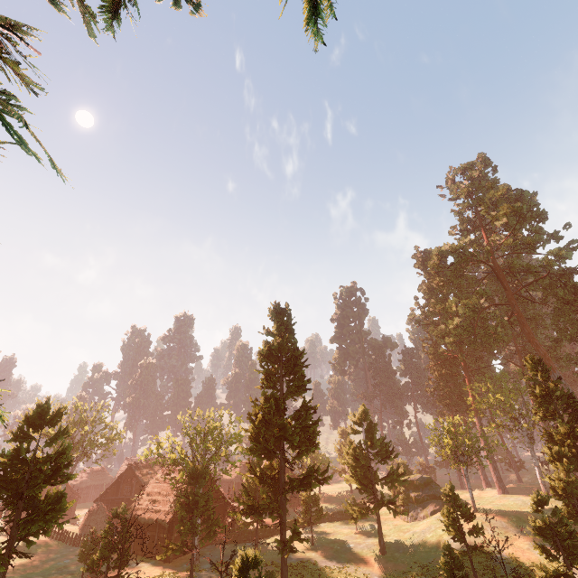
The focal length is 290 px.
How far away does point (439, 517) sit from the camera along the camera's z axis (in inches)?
1350

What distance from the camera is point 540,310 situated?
50562 millimetres

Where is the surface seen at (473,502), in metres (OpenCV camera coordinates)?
(21.47, 24.83, 33.59)

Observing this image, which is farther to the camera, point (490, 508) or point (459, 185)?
point (459, 185)

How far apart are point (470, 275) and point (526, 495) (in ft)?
109

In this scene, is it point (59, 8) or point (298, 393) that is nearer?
point (59, 8)

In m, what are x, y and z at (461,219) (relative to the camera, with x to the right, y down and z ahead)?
(31.92, -12.82, 53.62)

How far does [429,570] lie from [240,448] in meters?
20.2

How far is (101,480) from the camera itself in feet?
219

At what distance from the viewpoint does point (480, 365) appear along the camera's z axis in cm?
5191

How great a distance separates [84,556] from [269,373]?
23.5 meters

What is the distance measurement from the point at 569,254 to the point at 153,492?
212 feet

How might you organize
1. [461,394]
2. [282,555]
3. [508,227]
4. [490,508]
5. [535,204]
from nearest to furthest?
[282,555] → [490,508] → [535,204] → [508,227] → [461,394]

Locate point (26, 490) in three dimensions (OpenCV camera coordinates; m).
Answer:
(-14.91, 11.47, 16.42)

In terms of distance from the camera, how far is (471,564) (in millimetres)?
22781

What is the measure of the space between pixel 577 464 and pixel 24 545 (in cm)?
5856

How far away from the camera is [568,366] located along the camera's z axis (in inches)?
1791

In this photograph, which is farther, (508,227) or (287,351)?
(508,227)

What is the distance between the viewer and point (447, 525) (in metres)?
24.1

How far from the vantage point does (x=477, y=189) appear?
53188 millimetres

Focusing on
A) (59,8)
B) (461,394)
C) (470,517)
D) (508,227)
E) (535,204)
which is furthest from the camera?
(461,394)

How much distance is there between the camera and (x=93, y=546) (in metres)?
27.2

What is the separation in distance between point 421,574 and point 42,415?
32.7 m
